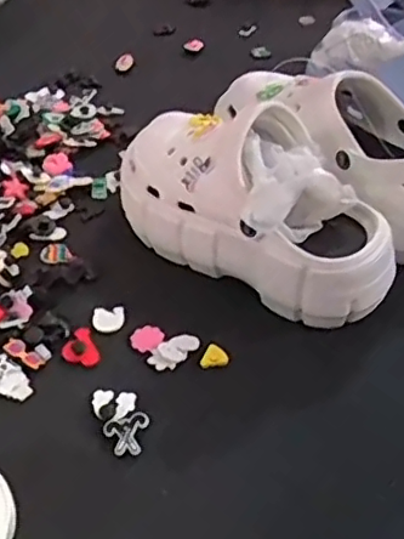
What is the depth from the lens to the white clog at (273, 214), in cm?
55.3
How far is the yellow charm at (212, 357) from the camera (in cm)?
51.4
